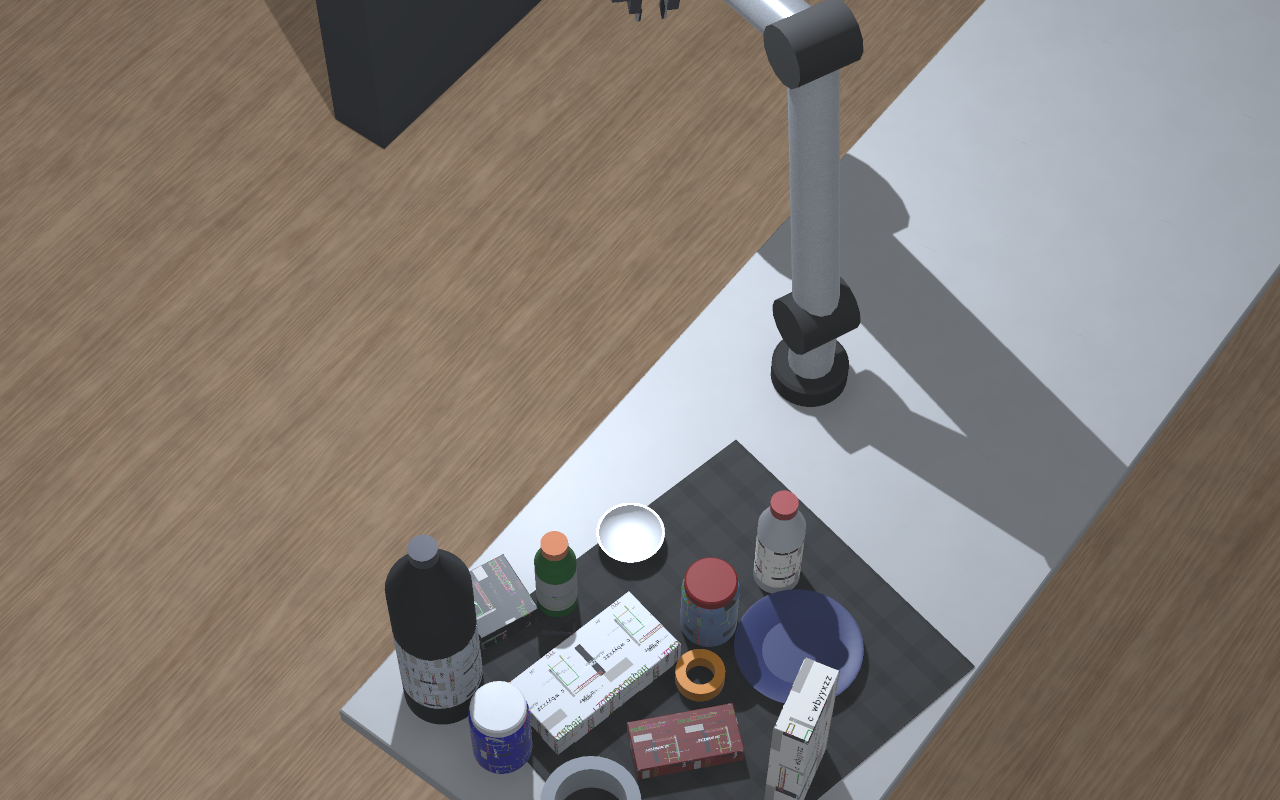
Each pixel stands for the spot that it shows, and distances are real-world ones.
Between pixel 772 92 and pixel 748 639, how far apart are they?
5.095 ft

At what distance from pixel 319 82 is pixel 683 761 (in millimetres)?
1807

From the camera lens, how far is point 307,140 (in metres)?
3.76

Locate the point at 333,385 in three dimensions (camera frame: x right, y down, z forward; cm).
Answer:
(-47.5, -2.2, 349.4)

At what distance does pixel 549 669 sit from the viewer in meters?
2.44

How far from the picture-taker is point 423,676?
7.702 feet

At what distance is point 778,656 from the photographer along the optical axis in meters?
2.48

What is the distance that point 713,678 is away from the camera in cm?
245.3

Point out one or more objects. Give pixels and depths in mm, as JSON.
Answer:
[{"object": "box", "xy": [685, 741], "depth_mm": 2406}, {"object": "jar", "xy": [500, 727], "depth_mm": 2326}]

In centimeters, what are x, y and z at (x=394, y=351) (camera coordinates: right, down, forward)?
(-38.4, -7.6, 353.0)

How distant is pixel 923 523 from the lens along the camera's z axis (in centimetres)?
258.5

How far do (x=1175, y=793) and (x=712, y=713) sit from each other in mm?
992

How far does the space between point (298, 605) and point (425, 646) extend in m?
1.04

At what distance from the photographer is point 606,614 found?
8.115 feet

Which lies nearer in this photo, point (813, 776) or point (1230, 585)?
point (813, 776)

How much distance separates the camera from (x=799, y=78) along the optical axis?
2.25m

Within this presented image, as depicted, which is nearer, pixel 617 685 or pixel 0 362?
pixel 617 685

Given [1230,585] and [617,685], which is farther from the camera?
[1230,585]
